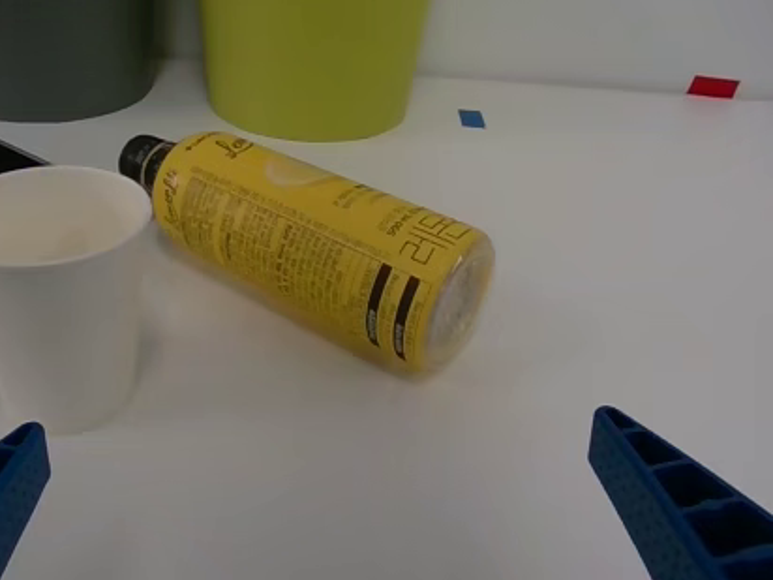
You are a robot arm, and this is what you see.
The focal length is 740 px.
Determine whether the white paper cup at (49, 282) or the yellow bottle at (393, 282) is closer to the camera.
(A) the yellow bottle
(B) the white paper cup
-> B
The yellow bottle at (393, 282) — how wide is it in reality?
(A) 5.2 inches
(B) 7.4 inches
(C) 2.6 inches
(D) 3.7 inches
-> C
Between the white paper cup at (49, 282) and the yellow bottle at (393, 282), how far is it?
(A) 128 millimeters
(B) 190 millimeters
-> A
